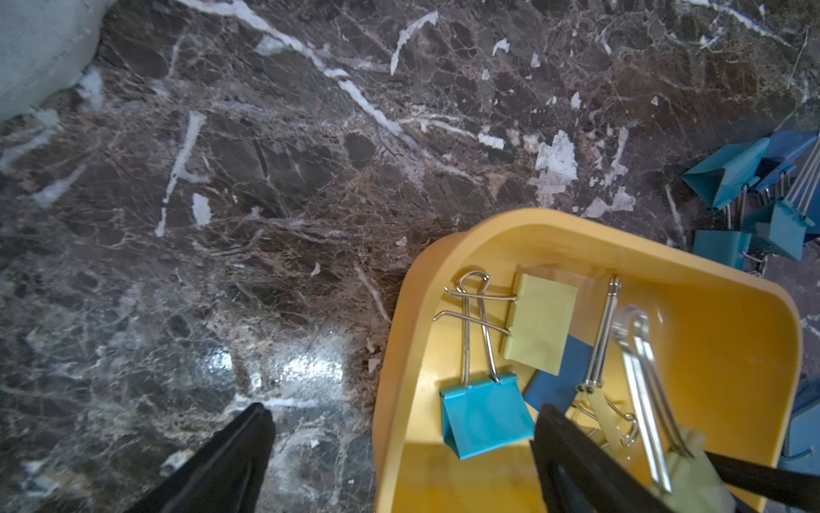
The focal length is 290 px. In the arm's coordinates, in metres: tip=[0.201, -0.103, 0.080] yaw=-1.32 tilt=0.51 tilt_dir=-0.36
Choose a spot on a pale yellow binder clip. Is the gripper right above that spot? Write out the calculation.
Pale yellow binder clip: at (539, 322)
Going straight down, the gripper lands at: (401, 413)
Gap right in the image ≈ 0.101 m
Gap up in the image ≈ 0.007 m
Image right, in the arm's axes = (cos(yaw), sin(yaw)) = (cos(-1.32), sin(-1.32)) = (0.248, -0.969)
Image up, in the arm's axes = (-sin(yaw), cos(yaw)) = (0.969, 0.248)
Move = gap right · image right + gap up · image up = 0.101 · (0.248, -0.969) + 0.007 · (0.969, 0.248) = (0.032, -0.096) m
Target = tip + move = (0.201, -0.103) + (0.032, -0.096) = (0.233, -0.199) m
Length of the move = √(0.032² + (-0.096)²) = 0.101 m
Lined up (within 0.02 m)? 0.101 ≥ 0.02, so no
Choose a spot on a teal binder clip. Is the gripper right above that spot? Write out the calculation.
Teal binder clip: at (488, 415)
Going straight down, the gripper lands at: (401, 413)
Gap right in the image ≈ 0.067 m
Gap up in the image ≈ -0.041 m
Image right, in the arm's axes = (cos(yaw), sin(yaw)) = (cos(-1.32), sin(-1.32)) = (0.248, -0.969)
Image up, in the arm's axes = (-sin(yaw), cos(yaw)) = (0.969, 0.248)
Move = gap right · image right + gap up · image up = 0.067 · (0.248, -0.969) + (-0.041) · (0.969, 0.248) = (-0.023, -0.075) m
Target = tip + move = (0.201, -0.103) + (-0.023, -0.075) = (0.178, -0.178) m
Length of the move = √((-0.023)² + (-0.075)²) = 0.078 m
Lined up (within 0.02 m)? 0.078 ≥ 0.02, so no
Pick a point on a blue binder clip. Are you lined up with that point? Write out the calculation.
Blue binder clip: at (561, 375)
Going straight down, the gripper lands at: (401, 413)
Gap right in the image ≈ 0.121 m
Gap up in the image ≈ -0.027 m (measured parallel to the ground, though from here the point appears above the landing spot)
Image right, in the arm's axes = (cos(yaw), sin(yaw)) = (cos(-1.32), sin(-1.32)) = (0.248, -0.969)
Image up, in the arm's axes = (-sin(yaw), cos(yaw)) = (0.969, 0.248)
Move = gap right · image right + gap up · image up = 0.121 · (0.248, -0.969) + (-0.027) · (0.969, 0.248) = (0.004, -0.124) m
Target = tip + move = (0.201, -0.103) + (0.004, -0.124) = (0.205, -0.227) m
Length of the move = √(0.004² + (-0.124)²) = 0.124 m
Lined up (within 0.02 m)? 0.124 ≥ 0.02, so no
